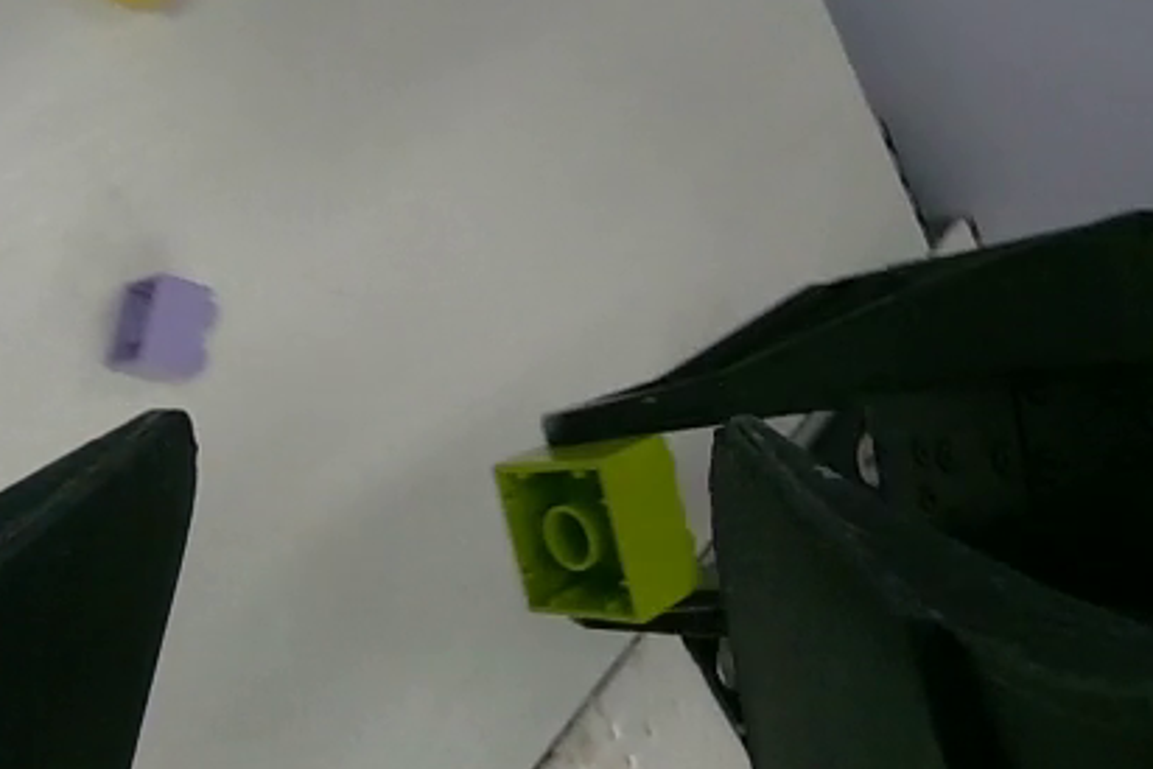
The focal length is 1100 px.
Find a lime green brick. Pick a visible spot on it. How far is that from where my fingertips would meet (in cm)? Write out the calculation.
Where the fingertips would meet: pixel (443, 435), depth ≈ 14.9 cm
Lime green brick: pixel (597, 524), depth ≈ 20.5 cm
Forward = object depth − fingertip depth = 20.5 − 14.9 = 5.6 cm
Right of the fingertips ≈ 2.7 cm
Down from the fingertips ≈ 2.3 cm
Total distance = √(forward² + right² + down²) = √(5.6² + 2.7² + 2.3²) = 6.6 cm
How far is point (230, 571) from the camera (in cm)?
39.5
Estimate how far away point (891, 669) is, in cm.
8.1
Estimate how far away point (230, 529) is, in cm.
39.6
